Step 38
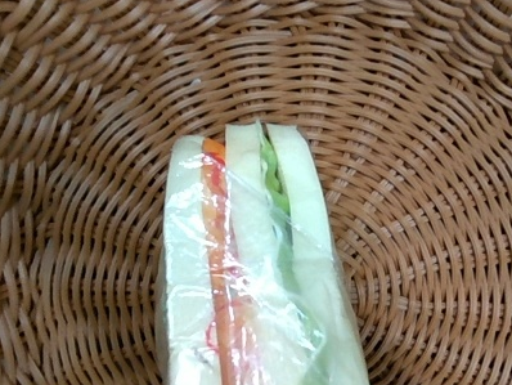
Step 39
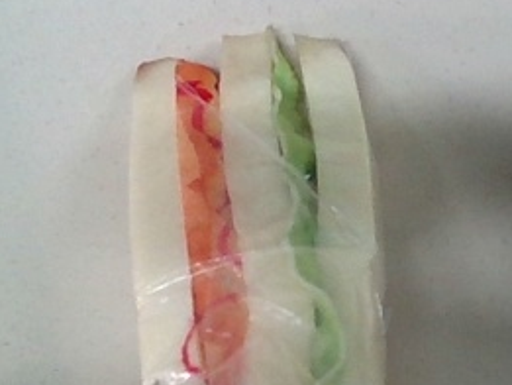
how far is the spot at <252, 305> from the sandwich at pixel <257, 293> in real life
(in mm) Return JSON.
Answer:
{"result_mm": 2}
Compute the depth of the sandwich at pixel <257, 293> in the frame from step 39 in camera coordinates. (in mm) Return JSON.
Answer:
{"result_mm": 130}
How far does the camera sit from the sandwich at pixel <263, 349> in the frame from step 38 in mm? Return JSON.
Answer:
{"result_mm": 146}
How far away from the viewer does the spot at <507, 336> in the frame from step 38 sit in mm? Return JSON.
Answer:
{"result_mm": 197}
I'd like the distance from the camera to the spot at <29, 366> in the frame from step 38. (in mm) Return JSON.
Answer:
{"result_mm": 213}
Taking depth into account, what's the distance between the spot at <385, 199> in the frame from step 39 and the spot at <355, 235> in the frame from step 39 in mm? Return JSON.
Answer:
{"result_mm": 52}
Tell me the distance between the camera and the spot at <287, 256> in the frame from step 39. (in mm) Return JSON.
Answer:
{"result_mm": 133}
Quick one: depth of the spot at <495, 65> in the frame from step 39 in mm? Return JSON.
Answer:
{"result_mm": 178}
